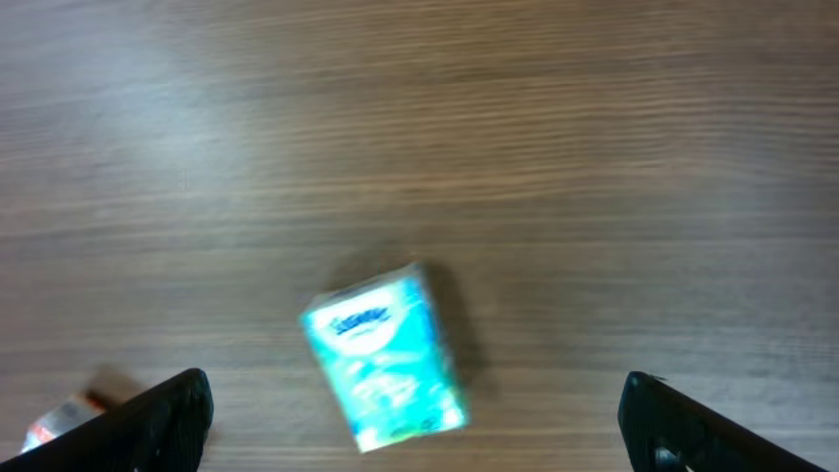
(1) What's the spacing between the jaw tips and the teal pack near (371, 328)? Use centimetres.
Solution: about 8.6 cm
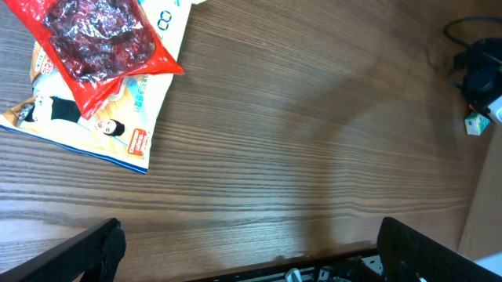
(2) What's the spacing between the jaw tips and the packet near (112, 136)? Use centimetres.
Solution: about 21.1 cm
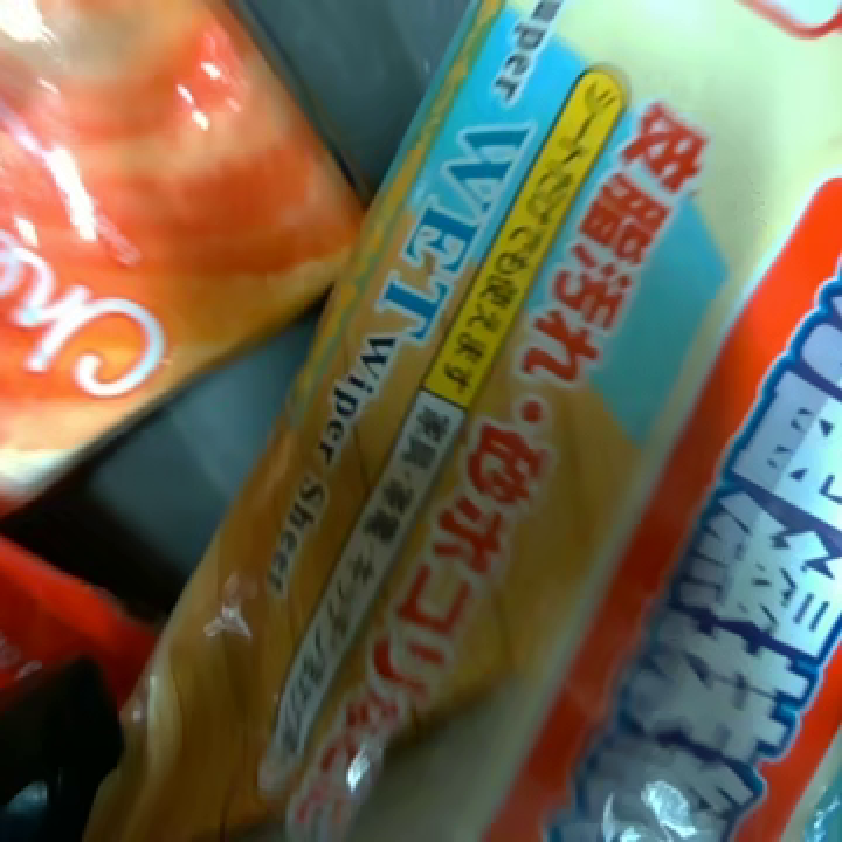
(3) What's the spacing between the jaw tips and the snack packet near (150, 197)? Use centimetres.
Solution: about 7.1 cm
